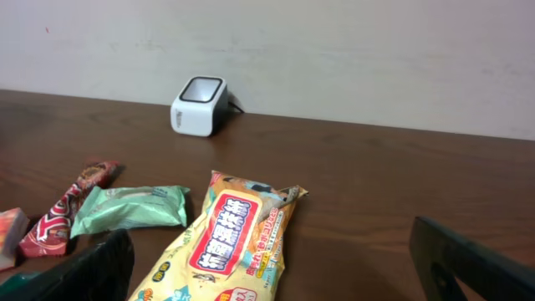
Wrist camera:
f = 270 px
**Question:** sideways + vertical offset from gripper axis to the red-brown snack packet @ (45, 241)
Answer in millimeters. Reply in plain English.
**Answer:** It's 238 mm left and 139 mm down.

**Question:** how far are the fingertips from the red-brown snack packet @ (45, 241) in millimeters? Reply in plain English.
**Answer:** 314 mm away.

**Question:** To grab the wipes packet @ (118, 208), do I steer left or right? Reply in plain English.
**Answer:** Left, judging by the image.

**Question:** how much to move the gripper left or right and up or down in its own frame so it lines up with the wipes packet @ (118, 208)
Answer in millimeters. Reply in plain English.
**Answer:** Shift 164 mm left and 113 mm down.

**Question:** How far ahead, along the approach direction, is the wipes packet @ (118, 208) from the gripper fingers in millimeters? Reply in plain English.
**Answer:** 172 mm in the pointing direction.

